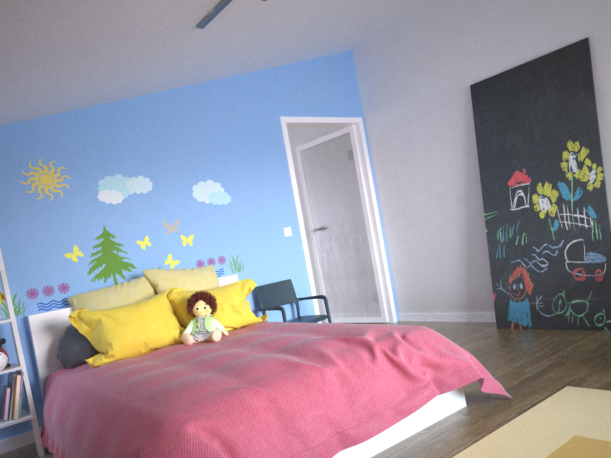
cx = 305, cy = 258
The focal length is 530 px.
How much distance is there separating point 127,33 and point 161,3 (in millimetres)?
314

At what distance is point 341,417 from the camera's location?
210cm

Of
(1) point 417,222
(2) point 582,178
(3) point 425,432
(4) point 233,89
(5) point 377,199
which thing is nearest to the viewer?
(3) point 425,432

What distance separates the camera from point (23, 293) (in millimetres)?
3425

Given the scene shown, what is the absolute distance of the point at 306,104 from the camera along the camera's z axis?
4.99m

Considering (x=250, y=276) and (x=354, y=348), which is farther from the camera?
(x=250, y=276)

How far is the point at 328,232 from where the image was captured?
5.92 metres

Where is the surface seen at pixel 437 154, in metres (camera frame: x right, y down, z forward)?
(1.19, -0.94, 4.79)

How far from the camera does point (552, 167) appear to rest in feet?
12.7

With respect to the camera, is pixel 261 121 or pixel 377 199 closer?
pixel 261 121

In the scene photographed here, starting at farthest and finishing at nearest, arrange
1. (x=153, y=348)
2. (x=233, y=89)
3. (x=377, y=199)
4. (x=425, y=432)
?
1. (x=377, y=199)
2. (x=233, y=89)
3. (x=153, y=348)
4. (x=425, y=432)

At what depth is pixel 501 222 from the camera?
4229 mm

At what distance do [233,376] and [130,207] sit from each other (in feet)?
6.98

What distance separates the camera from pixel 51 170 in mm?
3590

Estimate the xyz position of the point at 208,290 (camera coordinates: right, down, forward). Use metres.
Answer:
(-0.65, 0.22, 3.55)

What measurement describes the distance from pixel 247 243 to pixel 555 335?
2.47m

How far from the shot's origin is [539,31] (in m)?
3.91

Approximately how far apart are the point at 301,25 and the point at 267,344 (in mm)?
2331

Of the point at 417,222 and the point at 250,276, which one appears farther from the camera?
the point at 417,222

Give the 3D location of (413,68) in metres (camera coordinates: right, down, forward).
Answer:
(0.99, -1.74, 4.85)

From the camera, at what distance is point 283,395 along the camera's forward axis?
6.74 ft

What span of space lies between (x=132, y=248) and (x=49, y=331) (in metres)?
0.81

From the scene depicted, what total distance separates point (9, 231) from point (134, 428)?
2077mm
